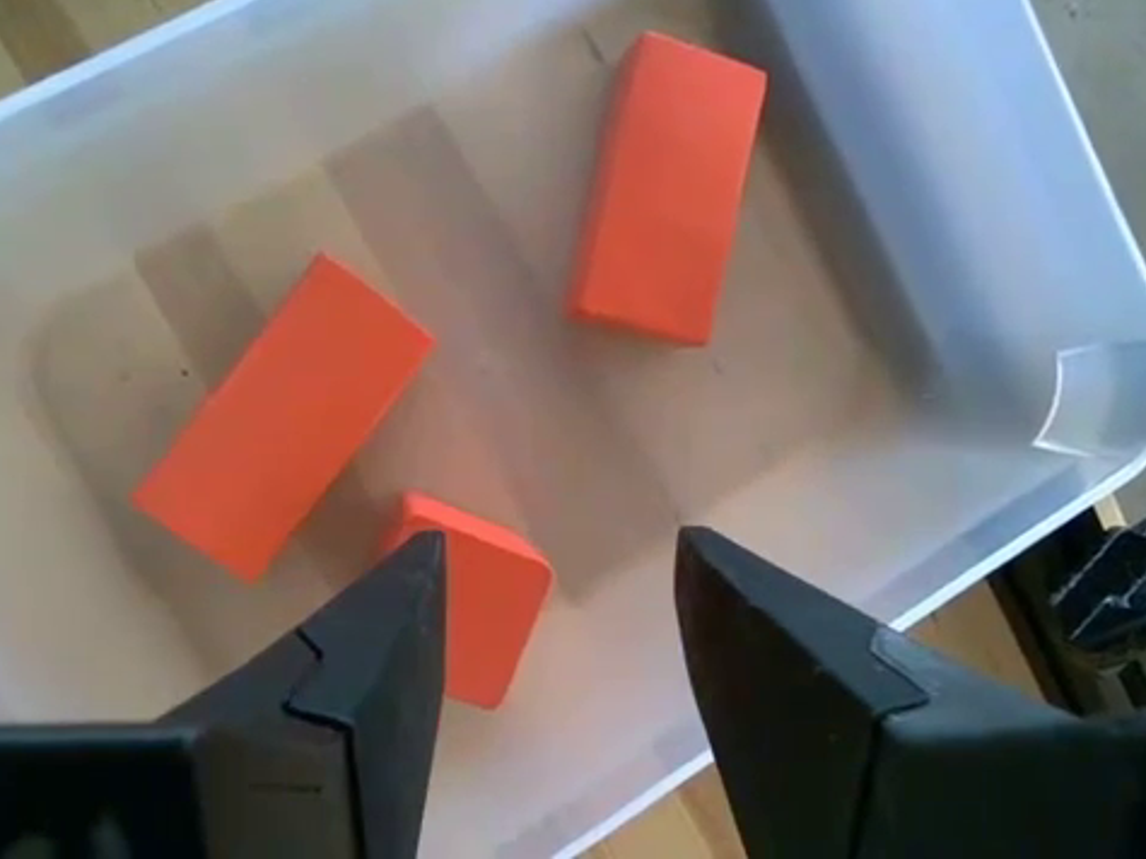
**Question:** would the orange block at <278, 428> be more than 5 centimetres across
**Answer:** no

**Question:** How long would the orange block at <278, 428> be if I held it up to a ruler?
**Answer:** 6.1 centimetres

**Question:** Estimate, in the real 3D scene, the distance from the red block at <498, 570> to the orange block at <278, 428>.
**Answer:** 5.1 centimetres

**Question:** Checking: how far is the red block at <498, 570> from my camera right now?
**Answer:** 15.6 centimetres

